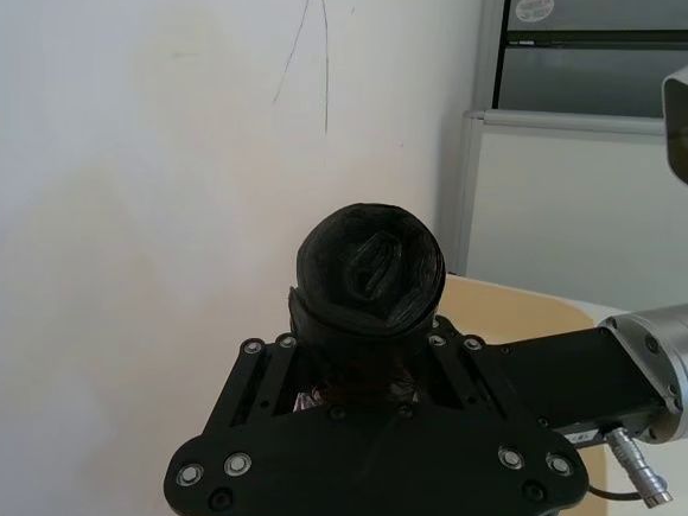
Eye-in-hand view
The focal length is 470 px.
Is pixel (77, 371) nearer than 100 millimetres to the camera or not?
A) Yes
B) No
B
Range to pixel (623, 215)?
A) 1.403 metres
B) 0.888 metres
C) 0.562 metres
B
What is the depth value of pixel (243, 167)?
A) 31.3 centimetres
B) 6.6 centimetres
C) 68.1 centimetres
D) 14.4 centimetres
A
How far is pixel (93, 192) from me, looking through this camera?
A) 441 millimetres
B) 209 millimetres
B
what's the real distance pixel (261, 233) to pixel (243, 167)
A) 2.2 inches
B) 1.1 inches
A
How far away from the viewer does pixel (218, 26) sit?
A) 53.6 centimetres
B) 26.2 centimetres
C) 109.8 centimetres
B
